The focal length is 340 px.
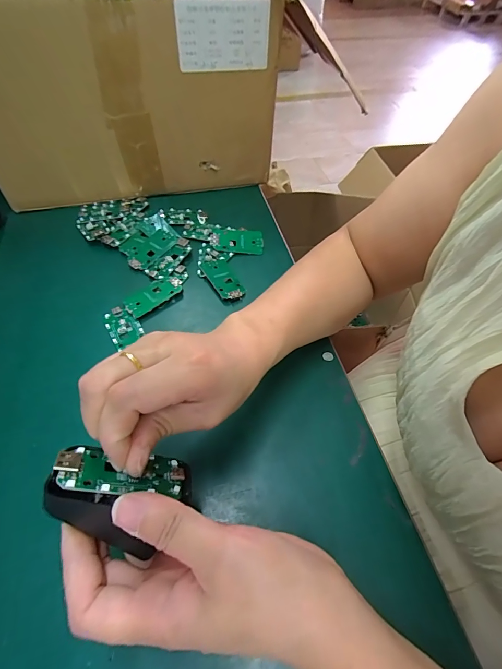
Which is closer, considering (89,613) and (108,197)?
(89,613)

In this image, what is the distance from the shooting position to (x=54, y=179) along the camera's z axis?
44.2 centimetres

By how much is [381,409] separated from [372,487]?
0.07m

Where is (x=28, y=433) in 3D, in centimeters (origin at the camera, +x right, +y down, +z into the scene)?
(-18.3, 8.1, 28.2)

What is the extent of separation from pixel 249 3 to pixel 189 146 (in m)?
0.15

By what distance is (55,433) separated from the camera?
0.28m

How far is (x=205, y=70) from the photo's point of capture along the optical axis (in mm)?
382

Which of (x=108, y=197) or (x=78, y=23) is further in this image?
(x=108, y=197)

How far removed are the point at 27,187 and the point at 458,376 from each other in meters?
0.52

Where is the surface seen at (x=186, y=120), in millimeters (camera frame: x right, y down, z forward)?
(-79, -259, 415)

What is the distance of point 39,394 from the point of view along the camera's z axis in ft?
0.99

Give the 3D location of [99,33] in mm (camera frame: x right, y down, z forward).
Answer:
(-149, -296, 337)

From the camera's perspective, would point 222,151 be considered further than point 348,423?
Yes

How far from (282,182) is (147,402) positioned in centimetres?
119.1

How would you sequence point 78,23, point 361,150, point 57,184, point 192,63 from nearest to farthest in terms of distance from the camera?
point 78,23
point 192,63
point 57,184
point 361,150

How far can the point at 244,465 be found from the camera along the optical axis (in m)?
0.27

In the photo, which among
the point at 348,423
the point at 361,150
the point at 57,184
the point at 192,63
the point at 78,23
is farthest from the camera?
the point at 361,150

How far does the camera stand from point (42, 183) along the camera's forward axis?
441 mm

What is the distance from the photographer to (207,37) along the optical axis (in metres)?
0.36

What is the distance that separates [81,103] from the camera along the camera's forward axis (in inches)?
14.99

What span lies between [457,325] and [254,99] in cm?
37.4

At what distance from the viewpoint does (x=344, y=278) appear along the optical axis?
0.30m

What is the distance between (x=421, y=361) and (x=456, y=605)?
16.3cm
